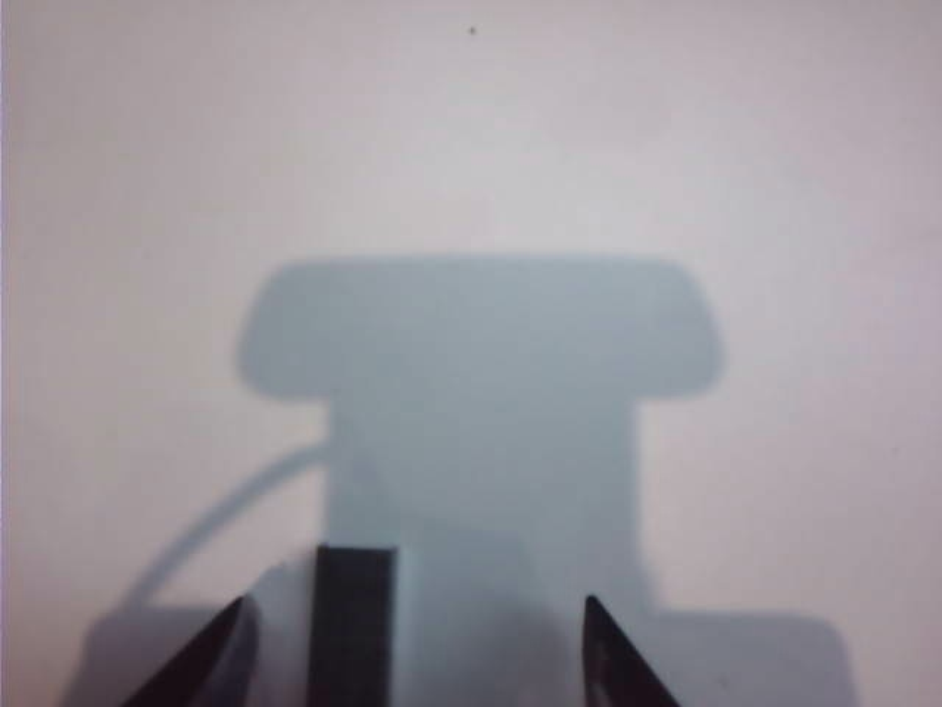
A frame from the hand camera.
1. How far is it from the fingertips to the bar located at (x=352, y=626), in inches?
about 0.5 inches
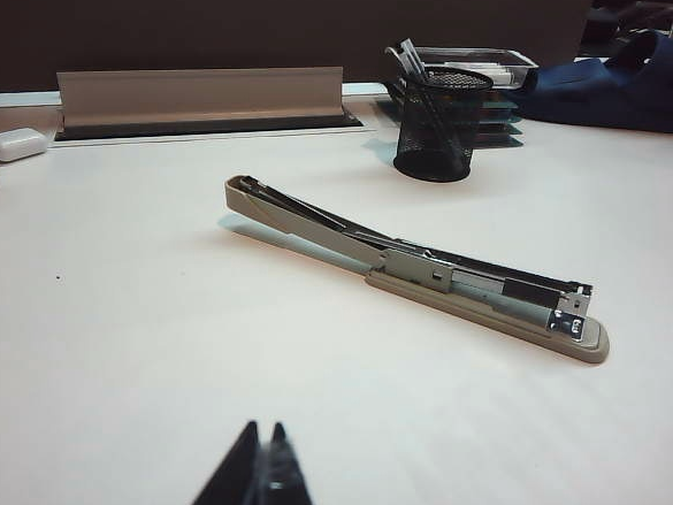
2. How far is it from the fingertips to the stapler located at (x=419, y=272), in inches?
about 11.2 inches
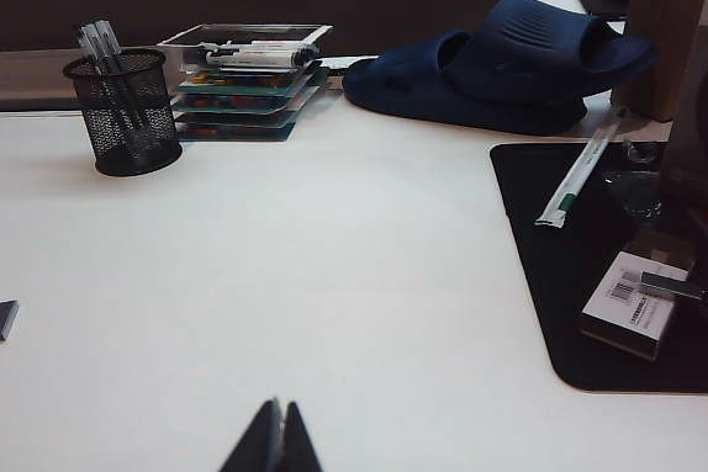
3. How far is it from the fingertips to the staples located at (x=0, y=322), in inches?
about 12.9 inches
